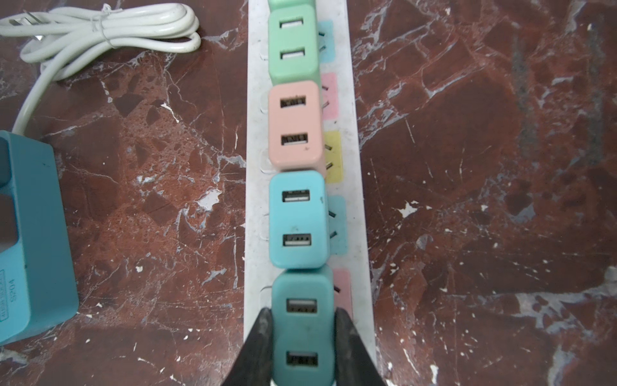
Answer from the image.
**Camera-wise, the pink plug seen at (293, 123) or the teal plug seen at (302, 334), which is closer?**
The teal plug is nearer.

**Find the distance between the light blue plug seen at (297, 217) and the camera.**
0.093 metres or so.

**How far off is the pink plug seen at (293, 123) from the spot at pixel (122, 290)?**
I get 0.194 metres.

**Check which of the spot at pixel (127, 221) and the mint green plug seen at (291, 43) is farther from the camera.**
The spot at pixel (127, 221) is further away.

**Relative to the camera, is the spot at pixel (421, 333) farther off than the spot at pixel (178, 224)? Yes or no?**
no

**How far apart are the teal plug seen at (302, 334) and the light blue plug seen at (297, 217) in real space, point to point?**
My estimate is 0.041 metres.

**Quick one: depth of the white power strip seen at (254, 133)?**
About 0.158 metres.

